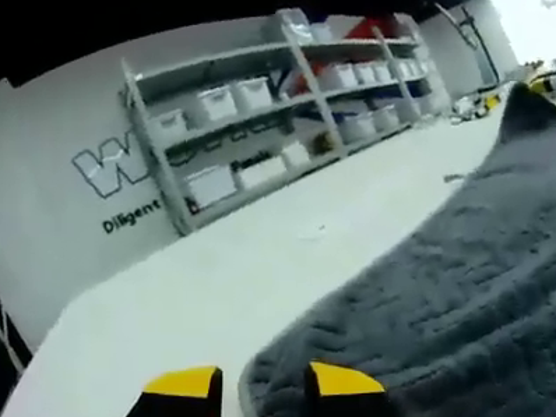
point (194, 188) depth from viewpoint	2203 millimeters
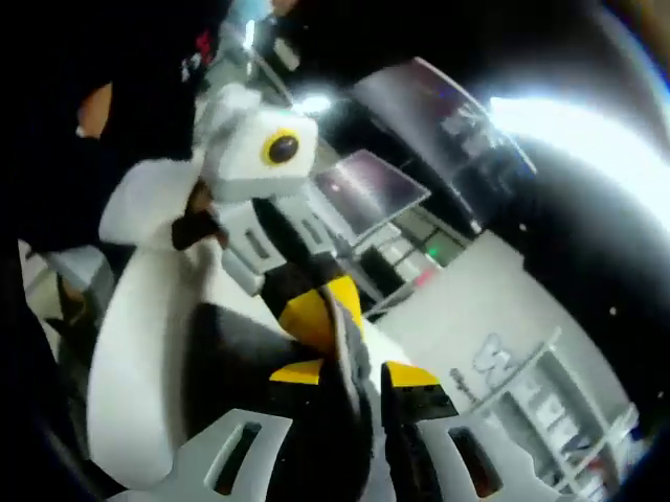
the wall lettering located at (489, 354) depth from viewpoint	2101 millimeters
